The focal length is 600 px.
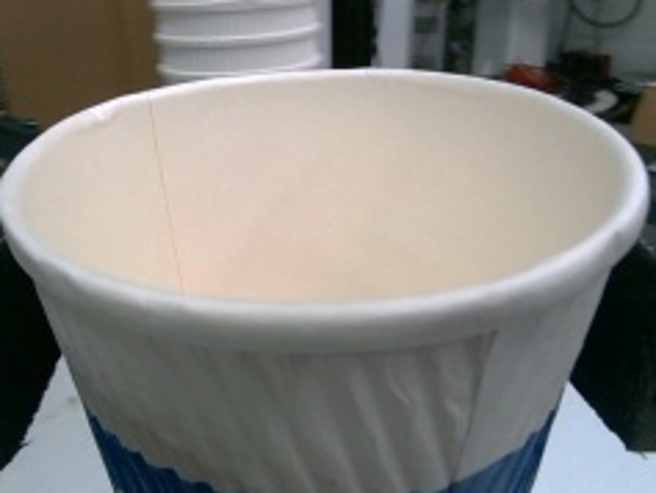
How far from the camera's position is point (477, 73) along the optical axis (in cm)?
314.4

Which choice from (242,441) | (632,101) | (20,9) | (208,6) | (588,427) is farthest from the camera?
(632,101)

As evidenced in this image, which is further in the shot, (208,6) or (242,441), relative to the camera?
(208,6)

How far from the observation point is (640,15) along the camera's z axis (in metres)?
3.185

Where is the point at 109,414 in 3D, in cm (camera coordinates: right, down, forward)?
(-2.3, 1.8, 6.2)

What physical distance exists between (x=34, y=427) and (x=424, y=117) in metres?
0.314

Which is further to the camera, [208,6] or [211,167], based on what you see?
[208,6]

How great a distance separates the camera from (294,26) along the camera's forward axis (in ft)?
0.875

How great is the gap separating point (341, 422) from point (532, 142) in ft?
0.180

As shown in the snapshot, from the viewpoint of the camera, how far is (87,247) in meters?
0.083

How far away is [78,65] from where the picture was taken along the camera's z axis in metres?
1.753

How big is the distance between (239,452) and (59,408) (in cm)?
32.8

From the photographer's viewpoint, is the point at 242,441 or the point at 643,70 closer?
the point at 242,441

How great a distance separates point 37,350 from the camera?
0.083 metres

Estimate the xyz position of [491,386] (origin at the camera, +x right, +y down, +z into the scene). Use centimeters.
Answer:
(1.4, 1.3, 5.7)

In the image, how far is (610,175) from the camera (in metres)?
0.076

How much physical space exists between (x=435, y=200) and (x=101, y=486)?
0.263 meters

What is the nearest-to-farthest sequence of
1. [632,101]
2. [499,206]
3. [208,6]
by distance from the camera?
[499,206]
[208,6]
[632,101]

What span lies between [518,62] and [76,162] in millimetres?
3283

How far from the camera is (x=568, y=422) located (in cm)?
34.1

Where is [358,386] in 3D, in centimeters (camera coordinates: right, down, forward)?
(0.2, 1.2, 5.1)

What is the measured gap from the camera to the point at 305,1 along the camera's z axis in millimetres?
266
